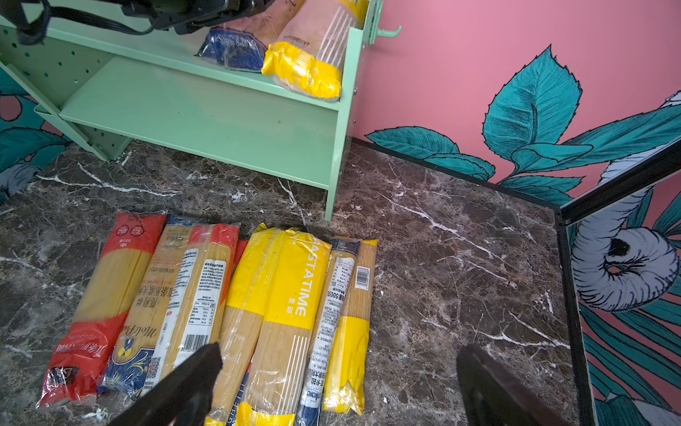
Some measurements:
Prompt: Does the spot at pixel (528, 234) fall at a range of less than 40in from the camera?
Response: Yes

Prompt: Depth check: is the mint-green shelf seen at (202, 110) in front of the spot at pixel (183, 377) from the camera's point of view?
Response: No

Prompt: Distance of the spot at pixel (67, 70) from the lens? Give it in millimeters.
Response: 416

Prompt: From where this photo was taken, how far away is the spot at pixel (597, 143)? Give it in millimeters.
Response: 474

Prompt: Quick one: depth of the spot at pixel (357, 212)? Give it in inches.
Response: 20.7

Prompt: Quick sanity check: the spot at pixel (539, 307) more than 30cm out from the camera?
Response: Yes

